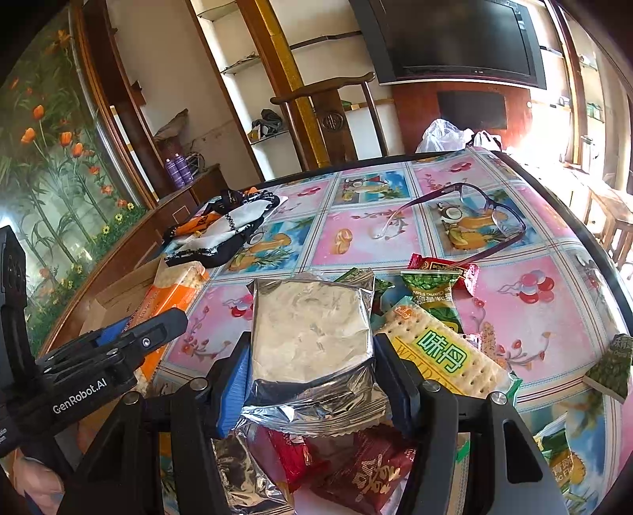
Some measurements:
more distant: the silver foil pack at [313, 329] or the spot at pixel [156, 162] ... the spot at pixel [156, 162]
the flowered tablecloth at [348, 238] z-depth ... 12 in
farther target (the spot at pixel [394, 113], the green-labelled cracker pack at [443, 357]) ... the spot at pixel [394, 113]
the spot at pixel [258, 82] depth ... 44 in
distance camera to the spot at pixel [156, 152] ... 46 in
